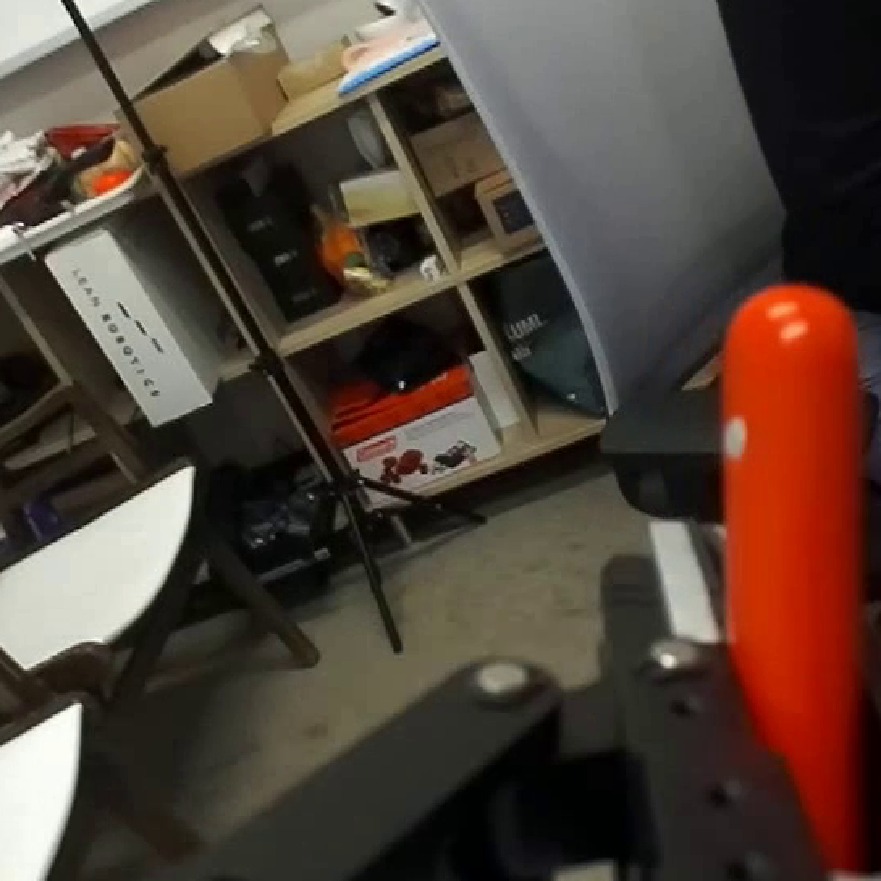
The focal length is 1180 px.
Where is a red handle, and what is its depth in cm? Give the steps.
Pixel: (788, 359)
Opposite edges: (728, 578), (862, 578)
Span in pixels = 862 − 728 = 134 px
Physical span ≈ 1.3 cm
Distance from the camera = focal length × physical span / span in pixels = 1180 × 1.3 / 134 = 11.4 cm
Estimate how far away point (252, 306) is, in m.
2.146
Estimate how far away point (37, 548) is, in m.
2.117
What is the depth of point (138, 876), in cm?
185.7
